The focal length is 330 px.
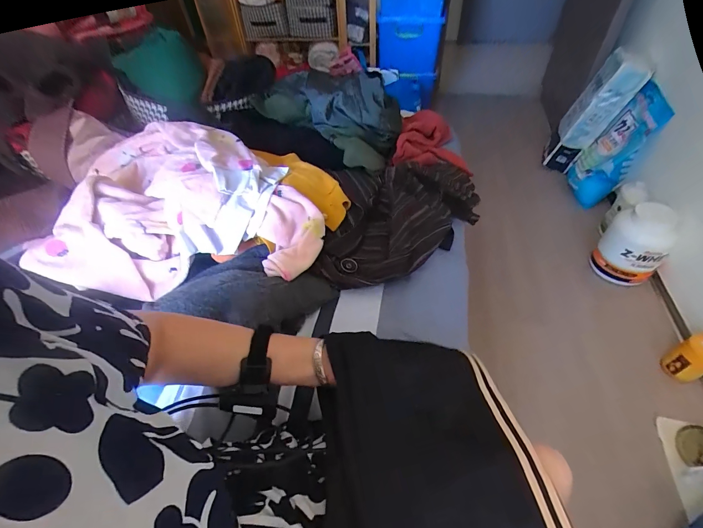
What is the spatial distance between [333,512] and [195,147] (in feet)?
2.156

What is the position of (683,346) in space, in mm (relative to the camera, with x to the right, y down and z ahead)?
(941, 233, 947)

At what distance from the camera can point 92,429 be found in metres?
0.176

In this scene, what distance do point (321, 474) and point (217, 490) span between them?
0.190 meters

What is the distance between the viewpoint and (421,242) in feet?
2.186

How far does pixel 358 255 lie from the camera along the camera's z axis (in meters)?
0.661

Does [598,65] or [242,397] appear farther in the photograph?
[598,65]

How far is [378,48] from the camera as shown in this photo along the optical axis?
2.308 m

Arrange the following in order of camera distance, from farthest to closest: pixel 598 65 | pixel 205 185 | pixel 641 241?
pixel 598 65 > pixel 641 241 > pixel 205 185

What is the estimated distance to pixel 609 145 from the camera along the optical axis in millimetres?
1498

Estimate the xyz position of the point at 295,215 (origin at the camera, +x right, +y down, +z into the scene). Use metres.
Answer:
(-0.110, -0.095, 0.651)

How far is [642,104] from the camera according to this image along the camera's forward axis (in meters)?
1.386

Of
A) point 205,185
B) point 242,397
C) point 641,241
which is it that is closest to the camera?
point 242,397

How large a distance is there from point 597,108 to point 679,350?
1.069m

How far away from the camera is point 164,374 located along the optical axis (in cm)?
39.4

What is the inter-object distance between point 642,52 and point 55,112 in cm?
199.6

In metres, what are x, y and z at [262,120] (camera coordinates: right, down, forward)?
(-0.233, -0.377, 0.875)

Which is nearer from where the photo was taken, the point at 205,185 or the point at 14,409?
the point at 14,409

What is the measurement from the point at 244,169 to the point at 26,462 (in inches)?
22.61

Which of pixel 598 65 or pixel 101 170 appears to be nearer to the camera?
pixel 101 170

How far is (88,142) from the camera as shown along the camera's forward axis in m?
0.801

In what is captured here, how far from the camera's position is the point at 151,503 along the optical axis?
0.585 feet

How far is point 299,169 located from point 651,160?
1.420 metres
